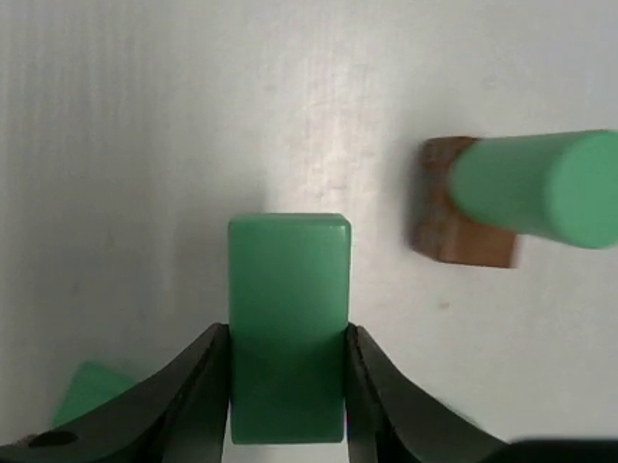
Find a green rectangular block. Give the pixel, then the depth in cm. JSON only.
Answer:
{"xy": [289, 311], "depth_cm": 13.7}

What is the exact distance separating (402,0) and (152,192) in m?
0.118

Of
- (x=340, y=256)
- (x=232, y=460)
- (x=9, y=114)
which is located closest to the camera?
(x=340, y=256)

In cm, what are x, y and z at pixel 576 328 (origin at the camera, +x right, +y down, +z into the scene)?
(11.9, 4.3, 24.3)

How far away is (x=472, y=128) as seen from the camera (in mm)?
225

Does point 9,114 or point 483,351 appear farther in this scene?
point 483,351

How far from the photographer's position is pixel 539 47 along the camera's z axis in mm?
225

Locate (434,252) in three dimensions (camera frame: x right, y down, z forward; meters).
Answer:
(0.045, 0.008, 0.200)

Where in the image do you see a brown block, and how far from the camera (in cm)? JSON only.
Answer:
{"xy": [462, 233], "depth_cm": 19.9}

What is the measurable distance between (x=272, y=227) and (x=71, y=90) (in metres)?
0.112

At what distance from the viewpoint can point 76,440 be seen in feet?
0.236

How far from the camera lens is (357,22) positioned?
21.4cm

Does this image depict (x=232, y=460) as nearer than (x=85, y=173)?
No

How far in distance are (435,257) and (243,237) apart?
0.293 ft

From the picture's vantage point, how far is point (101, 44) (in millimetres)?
201

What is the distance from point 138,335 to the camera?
0.702 feet

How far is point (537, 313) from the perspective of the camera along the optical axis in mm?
239

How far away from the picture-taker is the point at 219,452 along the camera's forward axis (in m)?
0.125

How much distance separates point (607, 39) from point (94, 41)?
19.8 centimetres

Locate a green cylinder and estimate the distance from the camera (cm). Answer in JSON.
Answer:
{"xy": [550, 188], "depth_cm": 13.6}
